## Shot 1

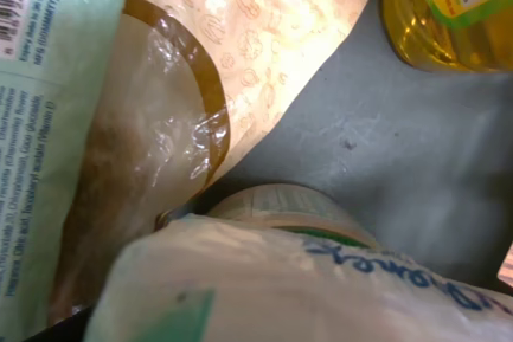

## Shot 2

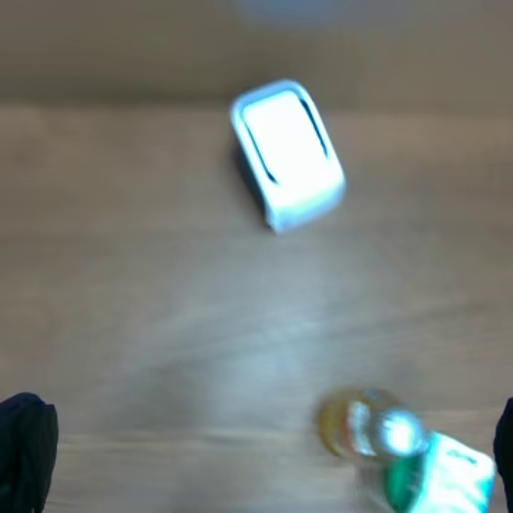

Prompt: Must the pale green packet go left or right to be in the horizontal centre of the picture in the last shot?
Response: left

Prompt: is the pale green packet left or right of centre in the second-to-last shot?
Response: left

